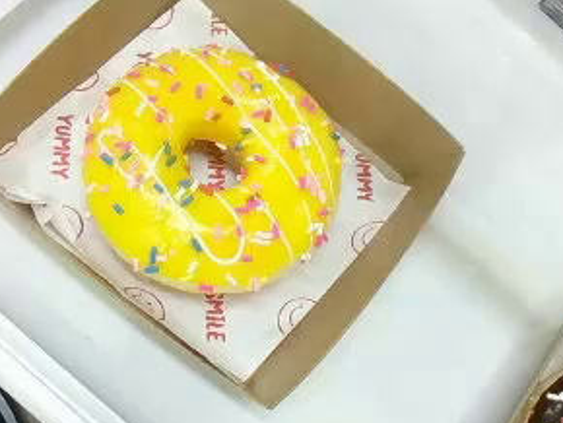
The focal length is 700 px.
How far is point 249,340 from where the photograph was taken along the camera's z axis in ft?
0.807

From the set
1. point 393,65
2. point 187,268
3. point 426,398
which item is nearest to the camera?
point 187,268

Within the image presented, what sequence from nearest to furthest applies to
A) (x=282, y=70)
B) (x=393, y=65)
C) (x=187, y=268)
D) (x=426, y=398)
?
(x=187, y=268), (x=426, y=398), (x=282, y=70), (x=393, y=65)

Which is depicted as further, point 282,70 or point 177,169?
point 282,70

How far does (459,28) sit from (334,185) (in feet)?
0.417

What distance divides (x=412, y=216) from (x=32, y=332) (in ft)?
0.475

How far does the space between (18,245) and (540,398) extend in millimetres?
200

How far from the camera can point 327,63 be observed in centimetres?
27.7

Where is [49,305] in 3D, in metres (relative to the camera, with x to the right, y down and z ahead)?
(-0.082, 0.032, 0.237)

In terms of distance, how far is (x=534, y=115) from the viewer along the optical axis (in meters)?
0.317

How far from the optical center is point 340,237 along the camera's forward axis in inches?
10.31

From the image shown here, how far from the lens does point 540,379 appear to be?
250 millimetres

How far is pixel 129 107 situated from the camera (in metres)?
0.238

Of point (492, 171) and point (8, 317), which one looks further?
point (492, 171)

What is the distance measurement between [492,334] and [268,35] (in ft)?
0.493

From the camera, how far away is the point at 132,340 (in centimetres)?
24.0

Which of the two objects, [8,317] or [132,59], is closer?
[8,317]

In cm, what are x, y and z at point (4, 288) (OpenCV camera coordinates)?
(-9.8, 2.6, 23.5)

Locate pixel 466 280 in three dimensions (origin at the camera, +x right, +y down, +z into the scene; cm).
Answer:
(7.6, 2.6, 27.8)

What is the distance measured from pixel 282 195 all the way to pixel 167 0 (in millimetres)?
103

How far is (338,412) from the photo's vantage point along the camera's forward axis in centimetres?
24.9

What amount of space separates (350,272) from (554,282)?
10.0 cm

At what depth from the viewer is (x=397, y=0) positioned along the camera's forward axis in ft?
1.056
